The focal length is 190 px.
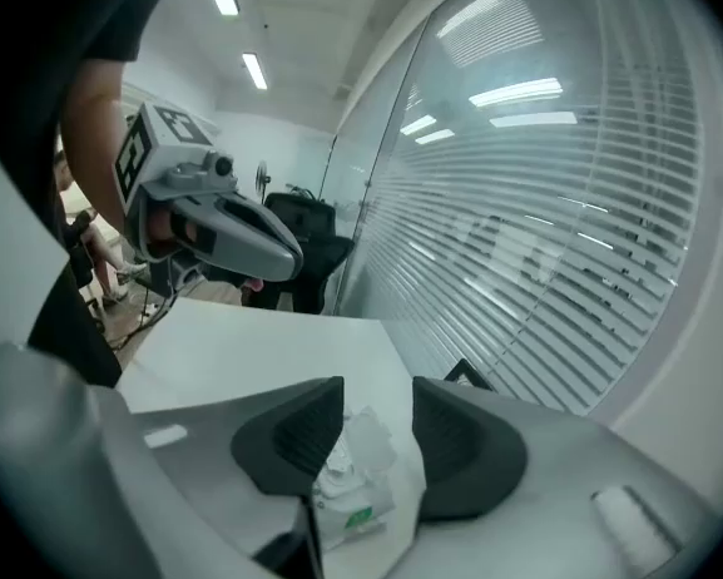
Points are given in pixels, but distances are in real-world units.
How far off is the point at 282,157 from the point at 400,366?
5.757 m

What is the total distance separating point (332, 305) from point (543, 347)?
1.288 m

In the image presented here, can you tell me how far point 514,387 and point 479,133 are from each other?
1.897 ft

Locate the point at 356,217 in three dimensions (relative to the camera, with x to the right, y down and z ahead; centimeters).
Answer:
(-3.5, -44.1, 111.9)

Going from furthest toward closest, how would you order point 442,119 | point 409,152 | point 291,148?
point 291,148
point 409,152
point 442,119

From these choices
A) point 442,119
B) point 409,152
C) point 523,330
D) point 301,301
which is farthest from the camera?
point 301,301

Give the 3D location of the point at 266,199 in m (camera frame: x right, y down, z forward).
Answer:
(-0.427, -0.392, 0.757)

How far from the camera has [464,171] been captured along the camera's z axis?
39.6 cm

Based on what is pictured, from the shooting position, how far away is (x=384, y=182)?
84.9cm

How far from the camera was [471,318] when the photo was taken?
14.30 inches

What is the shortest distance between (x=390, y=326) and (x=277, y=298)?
703 mm

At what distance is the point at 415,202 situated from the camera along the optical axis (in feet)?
1.950

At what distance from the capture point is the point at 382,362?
0.502 m

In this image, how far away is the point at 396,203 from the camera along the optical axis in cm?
72.0

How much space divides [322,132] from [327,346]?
5.768 m

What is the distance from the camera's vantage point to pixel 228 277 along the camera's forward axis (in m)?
0.160

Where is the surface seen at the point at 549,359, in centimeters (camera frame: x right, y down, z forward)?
(29.0, 11.3, 20.7)

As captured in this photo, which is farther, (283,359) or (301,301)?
(301,301)

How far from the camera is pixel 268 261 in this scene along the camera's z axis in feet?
0.425

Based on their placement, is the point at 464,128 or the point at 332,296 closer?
the point at 464,128

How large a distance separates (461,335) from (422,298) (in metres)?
0.166

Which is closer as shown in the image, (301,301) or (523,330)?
(523,330)

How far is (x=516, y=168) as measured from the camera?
26.4 cm
